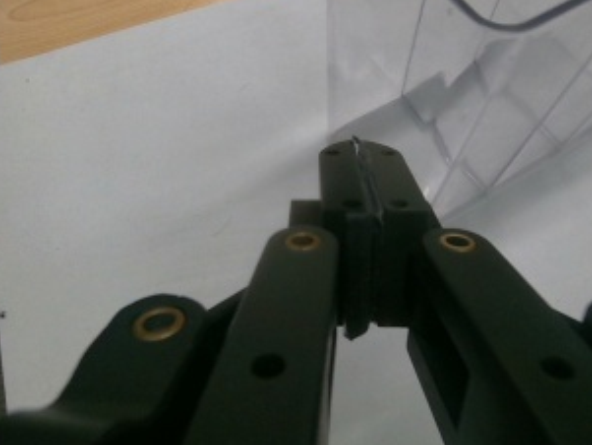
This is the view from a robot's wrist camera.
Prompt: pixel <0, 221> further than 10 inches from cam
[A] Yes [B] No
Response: B

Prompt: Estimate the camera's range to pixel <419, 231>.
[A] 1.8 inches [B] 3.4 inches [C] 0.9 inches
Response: B

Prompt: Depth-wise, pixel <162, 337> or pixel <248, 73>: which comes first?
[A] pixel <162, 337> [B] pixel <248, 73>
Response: A

